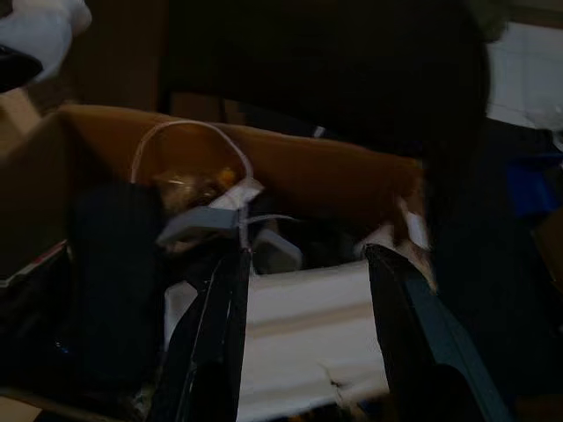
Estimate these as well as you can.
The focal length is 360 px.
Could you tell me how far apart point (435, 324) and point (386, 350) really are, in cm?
2.1 centimeters
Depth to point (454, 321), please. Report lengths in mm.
72 millimeters
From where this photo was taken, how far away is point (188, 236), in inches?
13.6 inches
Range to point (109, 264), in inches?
12.5 inches
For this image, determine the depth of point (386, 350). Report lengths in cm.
8.7 centimeters
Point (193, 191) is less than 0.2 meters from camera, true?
no
